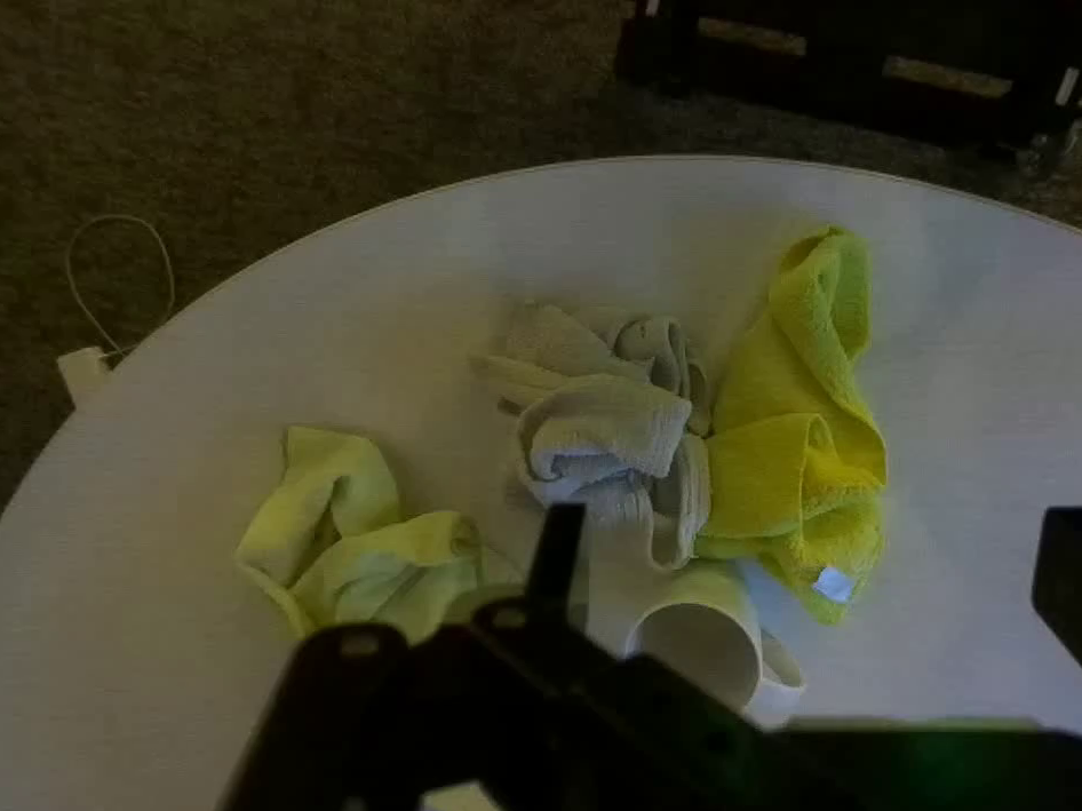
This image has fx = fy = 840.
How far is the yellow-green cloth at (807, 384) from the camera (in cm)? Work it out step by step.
Physical span ~ 22.0 cm
Endpoints: (785, 583), (824, 231)
Span in pixels = sqrt((824 - 785)**2 + (583 - 231)**2) = 354 px
Depth = focal length * physical span / span in pixels = 840 * 22.0 / 354 = 52.2 cm
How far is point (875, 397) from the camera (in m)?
0.543
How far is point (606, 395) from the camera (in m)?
0.509
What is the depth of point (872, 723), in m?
0.585
